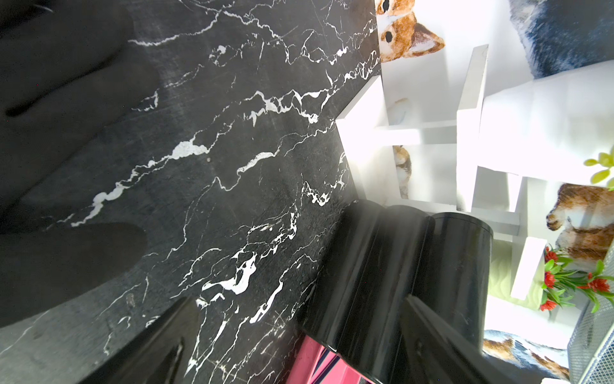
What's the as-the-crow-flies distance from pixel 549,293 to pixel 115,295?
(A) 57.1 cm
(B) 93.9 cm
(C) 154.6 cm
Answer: (A)
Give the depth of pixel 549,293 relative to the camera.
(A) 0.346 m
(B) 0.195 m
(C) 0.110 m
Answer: (A)
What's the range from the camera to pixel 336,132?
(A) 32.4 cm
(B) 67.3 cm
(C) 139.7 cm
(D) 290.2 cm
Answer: (A)
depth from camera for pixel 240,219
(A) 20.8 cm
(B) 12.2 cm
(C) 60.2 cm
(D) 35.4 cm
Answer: (A)
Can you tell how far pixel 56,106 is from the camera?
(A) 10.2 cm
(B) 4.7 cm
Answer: (A)
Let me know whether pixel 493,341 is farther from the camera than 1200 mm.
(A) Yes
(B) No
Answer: (B)
